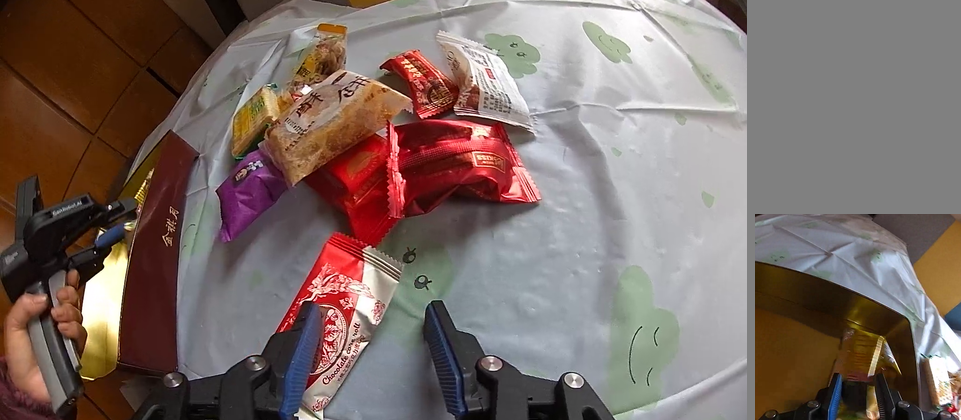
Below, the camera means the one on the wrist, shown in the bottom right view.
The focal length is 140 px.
real distance the spot at pixel 884,371 to the yellow snack packet at 861,355 (centimeters) = 3
farther from viewpoint the yellow snack packet at 861,355 vs the spot at pixel 897,344 = spot at pixel 897,344
camera proximity the spot at pixel 832,377 vs the spot at pixel 884,371 = spot at pixel 832,377
